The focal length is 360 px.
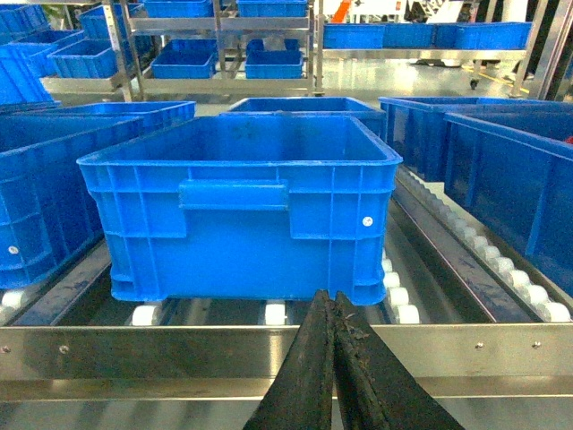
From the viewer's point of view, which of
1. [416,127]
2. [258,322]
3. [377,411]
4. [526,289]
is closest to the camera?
[377,411]

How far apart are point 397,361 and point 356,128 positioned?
0.556 m

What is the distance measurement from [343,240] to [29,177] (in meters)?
0.372

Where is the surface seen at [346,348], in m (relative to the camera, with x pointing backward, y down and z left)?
(-0.076, 0.026, -0.011)

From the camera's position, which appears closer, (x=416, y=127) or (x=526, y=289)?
(x=526, y=289)

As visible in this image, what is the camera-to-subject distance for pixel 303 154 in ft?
2.464

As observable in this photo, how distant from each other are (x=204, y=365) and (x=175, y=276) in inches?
3.99

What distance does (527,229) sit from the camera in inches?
19.79

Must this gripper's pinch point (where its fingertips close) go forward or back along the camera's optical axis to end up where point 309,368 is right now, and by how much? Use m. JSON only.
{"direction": "back", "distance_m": 0.032}

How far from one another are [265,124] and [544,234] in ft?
1.690

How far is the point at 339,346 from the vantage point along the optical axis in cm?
7.9

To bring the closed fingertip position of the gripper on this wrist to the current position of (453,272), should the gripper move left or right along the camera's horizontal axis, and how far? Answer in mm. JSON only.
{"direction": "right", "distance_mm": 187}

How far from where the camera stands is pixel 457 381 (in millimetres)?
363

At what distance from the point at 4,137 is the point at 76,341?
0.669 metres

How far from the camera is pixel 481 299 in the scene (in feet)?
1.268

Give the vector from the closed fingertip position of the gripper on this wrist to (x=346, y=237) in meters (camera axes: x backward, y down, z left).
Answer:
(-0.256, -0.009, -0.043)

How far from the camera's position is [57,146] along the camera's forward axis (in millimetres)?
463

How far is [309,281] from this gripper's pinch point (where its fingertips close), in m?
0.288

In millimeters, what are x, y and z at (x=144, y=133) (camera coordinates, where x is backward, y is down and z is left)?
(-756, -194, 316)

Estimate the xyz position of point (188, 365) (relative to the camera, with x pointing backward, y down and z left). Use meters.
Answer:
(-0.349, 0.139, 0.103)

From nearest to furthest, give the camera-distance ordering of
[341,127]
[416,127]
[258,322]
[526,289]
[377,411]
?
[377,411], [258,322], [526,289], [341,127], [416,127]

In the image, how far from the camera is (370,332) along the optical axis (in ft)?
0.262

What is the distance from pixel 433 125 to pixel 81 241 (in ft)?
2.338

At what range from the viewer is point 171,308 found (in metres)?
0.419

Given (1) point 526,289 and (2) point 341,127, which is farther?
(2) point 341,127

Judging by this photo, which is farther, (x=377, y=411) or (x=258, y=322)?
(x=258, y=322)

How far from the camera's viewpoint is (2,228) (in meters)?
0.402
